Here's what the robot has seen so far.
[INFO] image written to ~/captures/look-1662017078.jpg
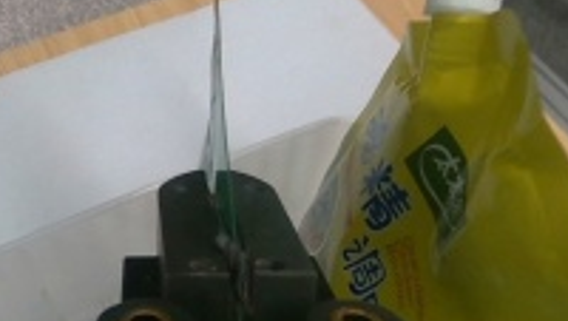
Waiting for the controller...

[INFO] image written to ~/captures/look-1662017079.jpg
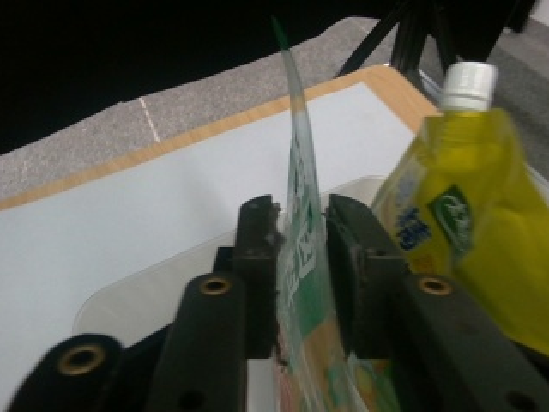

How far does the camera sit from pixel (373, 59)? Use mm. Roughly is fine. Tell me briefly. Estimated at 1485 mm.
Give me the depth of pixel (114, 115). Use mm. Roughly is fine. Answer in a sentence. Pixel (114, 115) sits about 1416 mm away.
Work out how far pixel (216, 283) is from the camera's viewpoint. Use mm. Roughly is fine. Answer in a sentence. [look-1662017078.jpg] I'd say 80 mm.
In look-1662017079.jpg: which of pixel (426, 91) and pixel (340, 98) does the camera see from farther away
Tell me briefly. Pixel (426, 91), I'd say.
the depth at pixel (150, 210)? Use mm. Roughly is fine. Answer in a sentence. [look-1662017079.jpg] That's 377 mm.
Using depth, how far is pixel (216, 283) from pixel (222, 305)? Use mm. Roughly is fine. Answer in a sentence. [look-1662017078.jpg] The distance is about 3 mm.
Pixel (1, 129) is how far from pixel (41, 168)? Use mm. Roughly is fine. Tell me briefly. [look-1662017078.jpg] Around 44 mm.
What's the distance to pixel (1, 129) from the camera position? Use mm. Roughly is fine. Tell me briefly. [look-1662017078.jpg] 378 mm or so.
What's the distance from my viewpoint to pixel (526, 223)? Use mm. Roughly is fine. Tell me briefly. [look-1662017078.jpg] Around 152 mm.
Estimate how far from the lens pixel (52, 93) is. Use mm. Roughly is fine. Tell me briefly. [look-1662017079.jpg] Around 1075 mm.
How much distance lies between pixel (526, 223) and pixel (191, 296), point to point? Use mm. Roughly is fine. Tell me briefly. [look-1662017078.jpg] Best guess: 98 mm.
